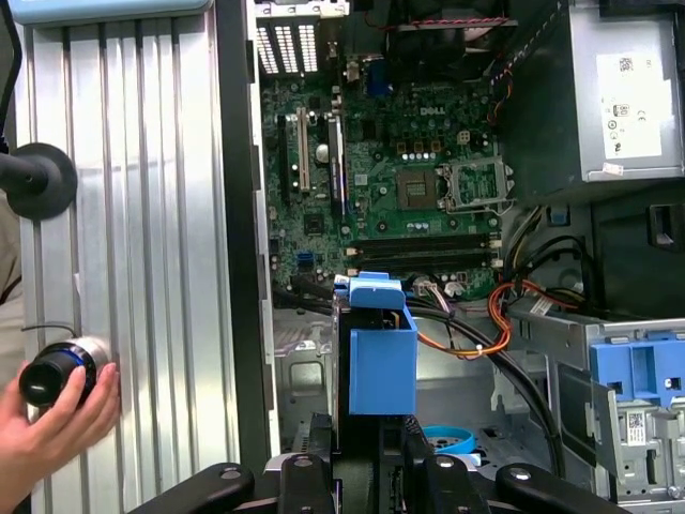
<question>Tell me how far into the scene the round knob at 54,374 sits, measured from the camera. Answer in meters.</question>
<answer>0.405 m</answer>
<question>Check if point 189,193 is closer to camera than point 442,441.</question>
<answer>no</answer>
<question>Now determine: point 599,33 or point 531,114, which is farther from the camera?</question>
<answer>point 531,114</answer>
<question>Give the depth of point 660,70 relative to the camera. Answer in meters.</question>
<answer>0.312 m</answer>
